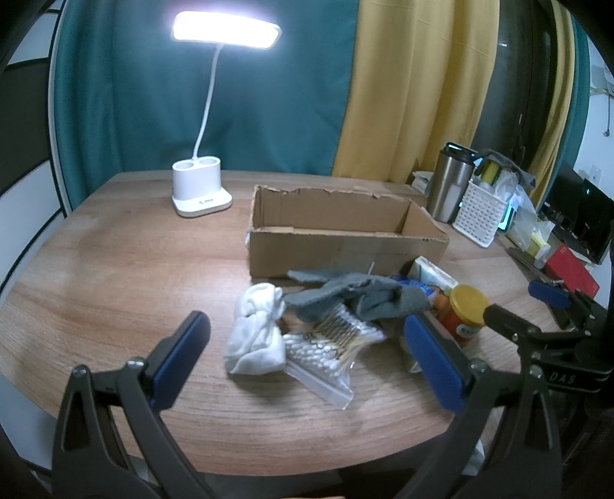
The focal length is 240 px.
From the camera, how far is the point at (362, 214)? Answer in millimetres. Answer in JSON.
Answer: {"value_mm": 373}
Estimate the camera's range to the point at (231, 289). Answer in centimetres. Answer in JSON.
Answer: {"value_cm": 25.8}
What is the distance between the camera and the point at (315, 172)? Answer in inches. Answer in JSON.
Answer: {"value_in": 23.5}
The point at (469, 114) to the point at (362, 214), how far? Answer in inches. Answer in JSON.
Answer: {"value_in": 20.5}
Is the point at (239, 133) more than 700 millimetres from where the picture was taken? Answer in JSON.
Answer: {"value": false}
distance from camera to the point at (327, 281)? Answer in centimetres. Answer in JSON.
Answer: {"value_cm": 23.9}
